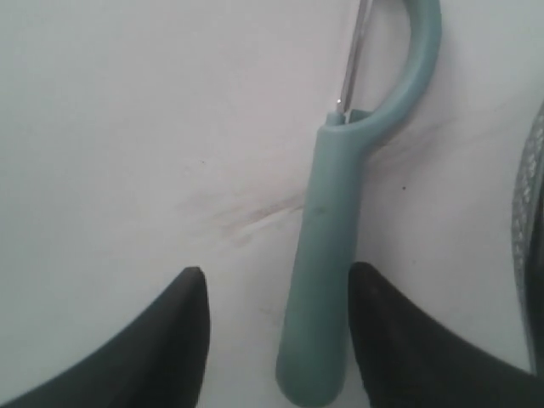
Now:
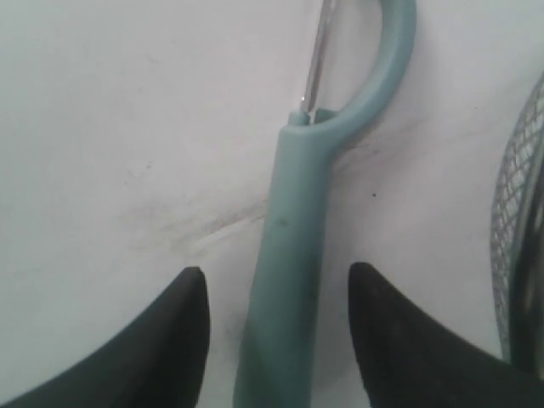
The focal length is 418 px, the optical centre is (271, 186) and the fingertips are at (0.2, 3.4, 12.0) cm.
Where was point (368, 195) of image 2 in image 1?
[398, 188]
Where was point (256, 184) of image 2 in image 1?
[296, 177]
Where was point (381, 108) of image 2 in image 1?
[410, 108]
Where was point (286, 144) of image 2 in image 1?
[323, 142]
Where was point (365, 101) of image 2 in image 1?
[396, 102]
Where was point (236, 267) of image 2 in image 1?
[277, 252]
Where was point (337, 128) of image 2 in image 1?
[370, 127]
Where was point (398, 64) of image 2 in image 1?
[426, 66]
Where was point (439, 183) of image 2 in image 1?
[465, 178]
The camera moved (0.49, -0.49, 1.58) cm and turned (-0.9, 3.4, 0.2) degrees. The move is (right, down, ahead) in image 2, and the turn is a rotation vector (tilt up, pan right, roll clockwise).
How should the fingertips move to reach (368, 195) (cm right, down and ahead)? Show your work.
In image 1: (398, 188)
Lens distortion: small
Without the rotation = (398, 188) rotated by (0.9, -3.4, -0.2) degrees = (371, 181)
Disparity in y = 181 - 195 = -14 px
Pixels from centre = 181 - 186 = -5 px
Depth = (focal length · move down - pixels from centre · move ahead) / disparity = (418 · (-0.49) - (-5) · 1.58) / (-14) = (-204.82 - (-7.9)) / (-14) = -196.92 / (-14) = 14.1 cm
Right of the camera = (x - centre x) · depth / focal length = (368 - 271) · 14.1 / 418 = 3.3 cm
Down from the camera = (y - centre y) · depth / focal length = (195 - 186) · 14.1 / 418 = 0.3 cm
Offset = (right, down, depth) - fingertips = (3.3, 0.3, 14.1) - (0.2, 3.4, 12.0) = (3.1, -3.1, 2.1) cm
Between the fingers? no
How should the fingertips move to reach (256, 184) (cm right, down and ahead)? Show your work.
In image 1: (296, 177)
Lens distortion: small
Without the rotation = (296, 177) rotated by (0.9, -3.4, -0.2) degrees = (271, 170)
Disparity in x = 271 - 256 = 15 px
Pixels from centre = 271 - 271 = 0 px
Depth = (focal length · move right - pixels from centre · move ahead) / disparity = (418 · 0.49 - 0 · 1.58) / 15 = (204.82 - 0) / 15 = 204.82 / 15 = 13.7 cm
Right of the camera = (x - centre x) · depth / focal length = (256 - 271) · 13.7 / 418 = -0.5 cm
Down from the camera = (y - centre y) · depth / focal length = (184 - 186) · 13.7 / 418 = -0.1 cm
Offset = (right, down, depth) - fingertips = (-0.5, -0.1, 13.7) - (0.2, 3.4, 12.0) = (-0.7, -3.5, 1.7) cm
Between the fingers? no
